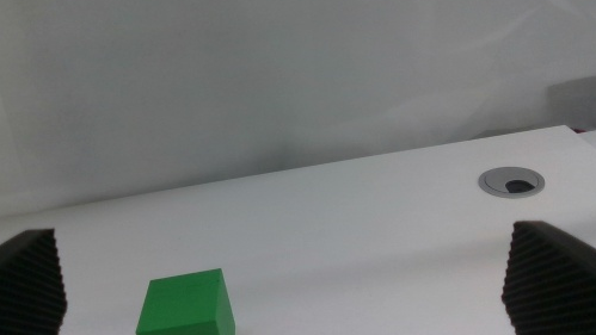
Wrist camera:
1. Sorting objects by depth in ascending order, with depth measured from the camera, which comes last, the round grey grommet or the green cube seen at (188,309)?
the round grey grommet
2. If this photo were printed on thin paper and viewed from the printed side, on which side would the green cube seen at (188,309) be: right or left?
left
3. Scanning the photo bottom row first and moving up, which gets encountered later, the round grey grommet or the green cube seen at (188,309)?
the round grey grommet
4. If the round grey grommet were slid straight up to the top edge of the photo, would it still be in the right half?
yes
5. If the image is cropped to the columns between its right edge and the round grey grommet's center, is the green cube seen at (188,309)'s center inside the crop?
no
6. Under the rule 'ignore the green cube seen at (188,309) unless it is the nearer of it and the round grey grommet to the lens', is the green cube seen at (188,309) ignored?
no
